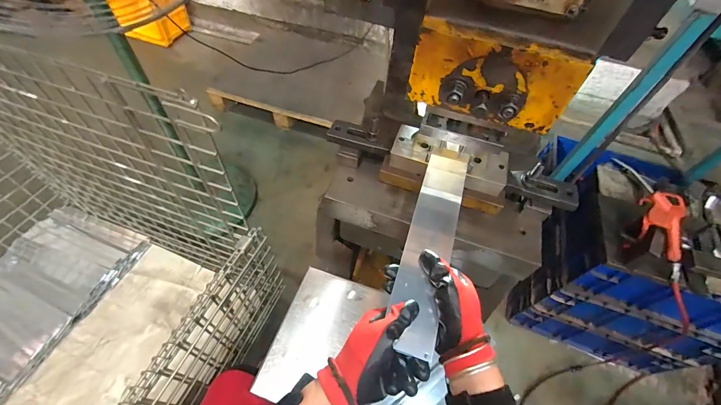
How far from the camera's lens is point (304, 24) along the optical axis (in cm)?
171.6

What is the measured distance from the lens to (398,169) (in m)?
0.54

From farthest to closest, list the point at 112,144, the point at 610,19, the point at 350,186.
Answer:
1. the point at 112,144
2. the point at 350,186
3. the point at 610,19

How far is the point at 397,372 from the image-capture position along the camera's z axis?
343 millimetres

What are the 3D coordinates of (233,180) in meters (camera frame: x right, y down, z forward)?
(-0.523, -0.092, 1.318)

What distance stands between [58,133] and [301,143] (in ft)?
3.15

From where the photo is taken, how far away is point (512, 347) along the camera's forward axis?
3.543 feet

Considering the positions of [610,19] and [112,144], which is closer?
[610,19]

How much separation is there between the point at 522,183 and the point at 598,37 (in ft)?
0.86

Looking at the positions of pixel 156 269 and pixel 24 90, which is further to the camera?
pixel 156 269

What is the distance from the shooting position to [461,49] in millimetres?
324

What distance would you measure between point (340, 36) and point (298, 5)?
0.26 metres

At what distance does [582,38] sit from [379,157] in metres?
0.33

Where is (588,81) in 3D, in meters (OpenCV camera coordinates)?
(1.084, -0.576, 1.520)

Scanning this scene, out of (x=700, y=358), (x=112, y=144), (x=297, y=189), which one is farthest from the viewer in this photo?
(x=297, y=189)

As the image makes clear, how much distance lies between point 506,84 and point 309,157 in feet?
4.10

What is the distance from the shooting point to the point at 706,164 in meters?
1.06

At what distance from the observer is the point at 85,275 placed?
118.5cm

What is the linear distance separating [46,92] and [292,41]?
148.2cm

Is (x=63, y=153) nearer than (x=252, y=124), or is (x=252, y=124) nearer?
(x=63, y=153)

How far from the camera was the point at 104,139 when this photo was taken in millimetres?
627

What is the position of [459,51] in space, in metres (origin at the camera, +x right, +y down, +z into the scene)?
(0.101, -0.155, 0.327)

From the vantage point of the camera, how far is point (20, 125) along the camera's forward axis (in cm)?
71.7
